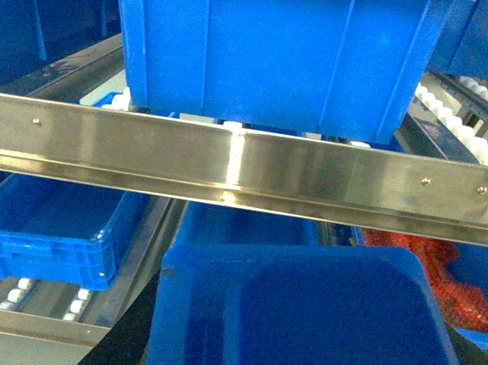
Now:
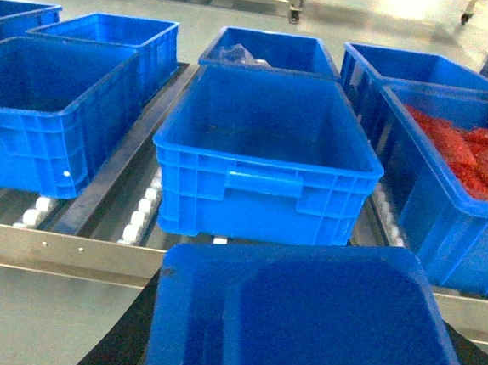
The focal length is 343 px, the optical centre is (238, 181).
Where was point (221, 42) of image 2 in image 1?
hidden
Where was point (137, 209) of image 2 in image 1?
hidden
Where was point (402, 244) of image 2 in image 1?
hidden
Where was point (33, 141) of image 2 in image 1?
[80, 257]
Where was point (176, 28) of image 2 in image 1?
hidden
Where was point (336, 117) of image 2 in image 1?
hidden
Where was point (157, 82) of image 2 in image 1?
hidden
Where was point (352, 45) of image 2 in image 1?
hidden
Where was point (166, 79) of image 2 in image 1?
hidden
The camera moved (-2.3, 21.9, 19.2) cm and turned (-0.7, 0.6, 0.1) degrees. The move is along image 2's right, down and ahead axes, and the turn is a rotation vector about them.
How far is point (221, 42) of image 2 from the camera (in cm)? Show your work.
Match in image 1: hidden, so can't triangulate
Estimated depth ≈ 107.6 cm
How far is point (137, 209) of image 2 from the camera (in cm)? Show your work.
Match in image 1: hidden, so can't triangulate
Estimated depth ≈ 64.0 cm
